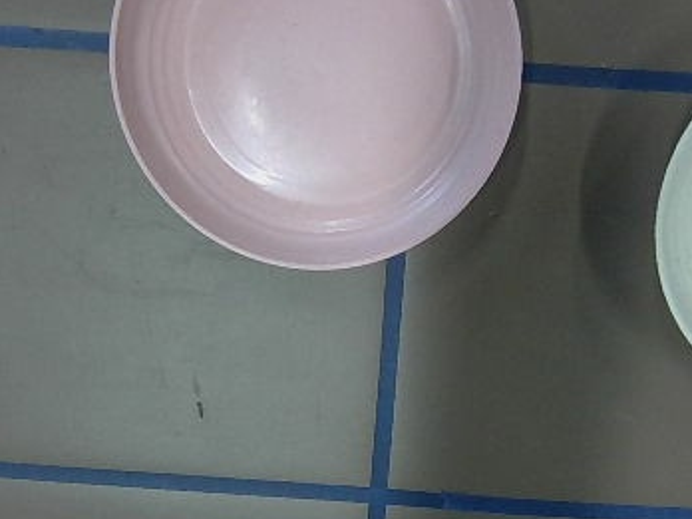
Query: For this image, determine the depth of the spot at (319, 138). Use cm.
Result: 47.6 cm
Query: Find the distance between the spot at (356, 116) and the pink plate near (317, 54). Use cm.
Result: 3.6 cm
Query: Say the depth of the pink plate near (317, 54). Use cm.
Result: 46.7 cm
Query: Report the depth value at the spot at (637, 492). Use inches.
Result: 20.0 in
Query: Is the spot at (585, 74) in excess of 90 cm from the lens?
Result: No
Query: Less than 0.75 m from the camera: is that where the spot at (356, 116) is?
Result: Yes
